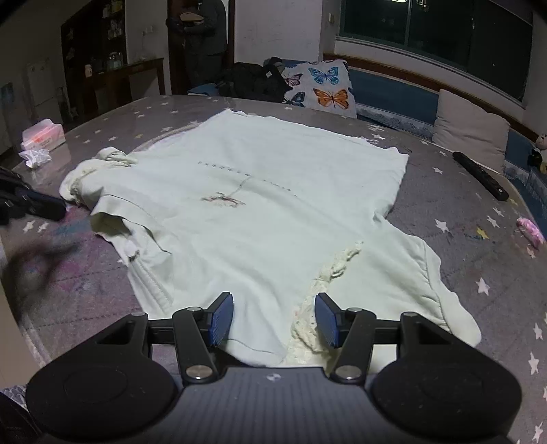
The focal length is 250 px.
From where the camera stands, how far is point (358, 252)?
207 millimetres

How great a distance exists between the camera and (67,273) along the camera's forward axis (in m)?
0.19

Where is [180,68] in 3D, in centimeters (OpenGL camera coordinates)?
(-104.5, 187.0, -223.1)

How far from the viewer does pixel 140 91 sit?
2535mm

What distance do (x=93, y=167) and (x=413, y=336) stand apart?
0.40m

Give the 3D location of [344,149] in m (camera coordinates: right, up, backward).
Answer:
(0.116, 0.142, -0.388)

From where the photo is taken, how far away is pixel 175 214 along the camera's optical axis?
25.2 centimetres

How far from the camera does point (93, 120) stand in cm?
59.4

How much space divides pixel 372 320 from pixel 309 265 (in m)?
0.12

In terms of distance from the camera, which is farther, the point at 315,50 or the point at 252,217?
the point at 315,50

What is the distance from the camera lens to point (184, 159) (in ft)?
1.16

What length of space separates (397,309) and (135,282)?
0.21m

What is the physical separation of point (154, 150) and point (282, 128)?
0.24m

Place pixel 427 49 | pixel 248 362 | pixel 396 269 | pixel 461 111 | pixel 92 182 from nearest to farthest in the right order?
pixel 248 362
pixel 396 269
pixel 92 182
pixel 461 111
pixel 427 49

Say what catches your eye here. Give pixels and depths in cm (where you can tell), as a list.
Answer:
- shirt (260,212): 25.9 cm
- black bag (253,82): 146.6 cm
- beige pillow (472,130): 120.2 cm
- black remote (479,174): 37.8 cm
- tissue box (43,135)
- butterfly pillow (325,89): 145.1 cm

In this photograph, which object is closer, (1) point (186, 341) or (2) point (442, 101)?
(1) point (186, 341)

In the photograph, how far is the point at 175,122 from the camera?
1.612 feet

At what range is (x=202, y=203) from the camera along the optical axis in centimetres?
26.9
